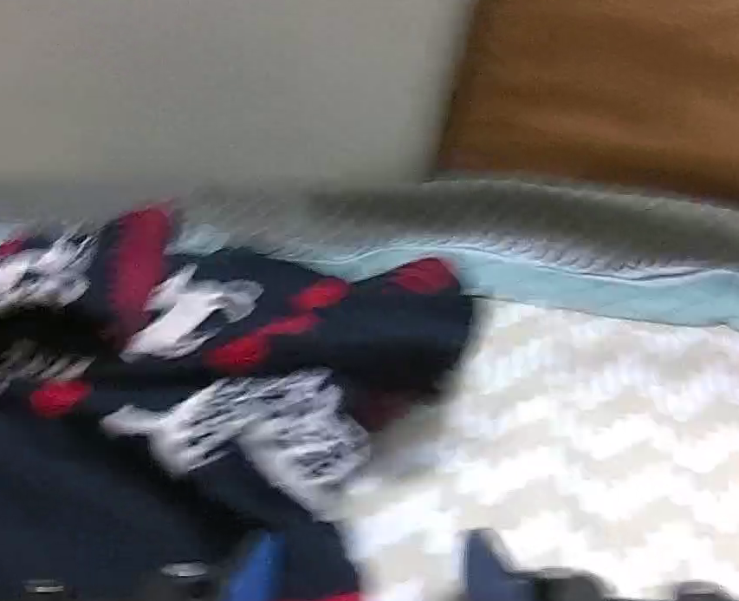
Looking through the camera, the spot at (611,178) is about 41 cm away.
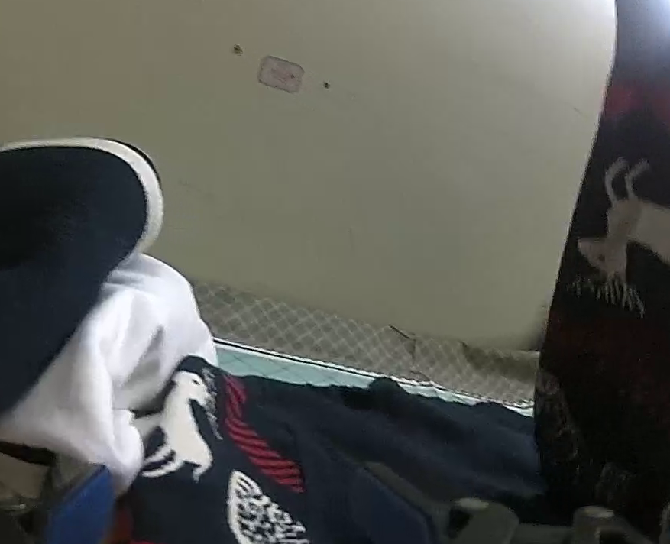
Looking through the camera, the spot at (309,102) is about 47 cm away.
